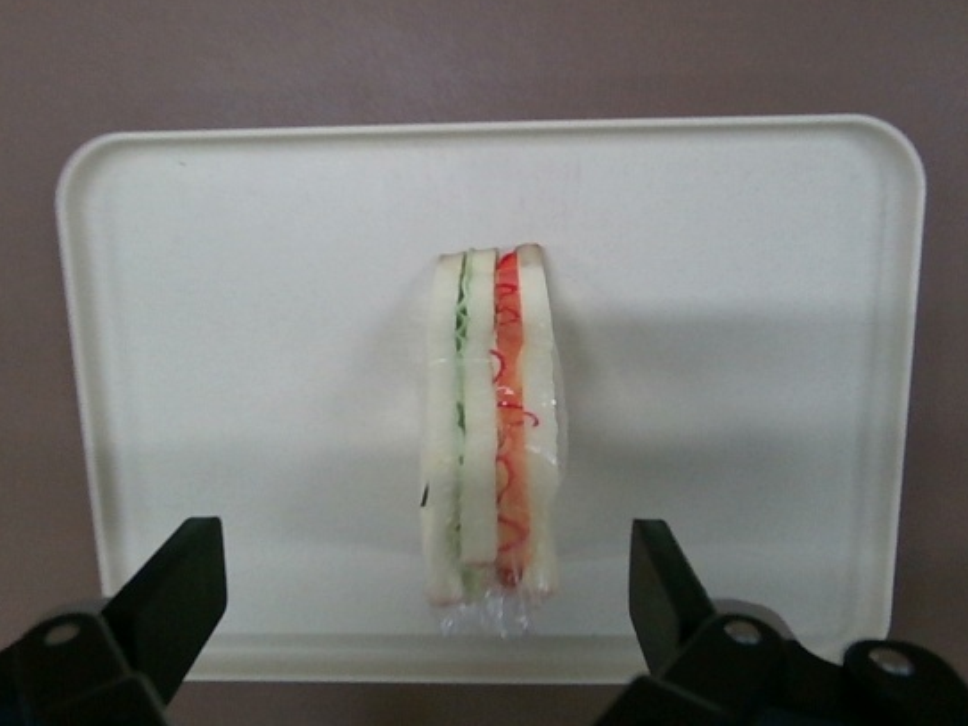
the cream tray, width 27.0 centimetres, roughly.
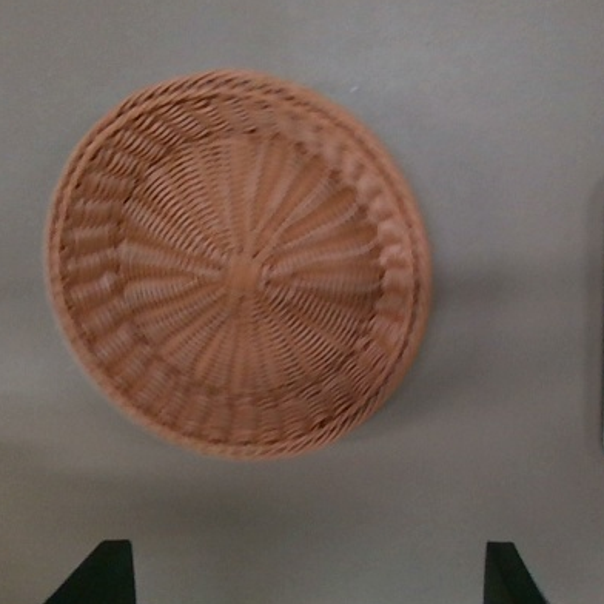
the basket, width 28.9 centimetres, roughly.
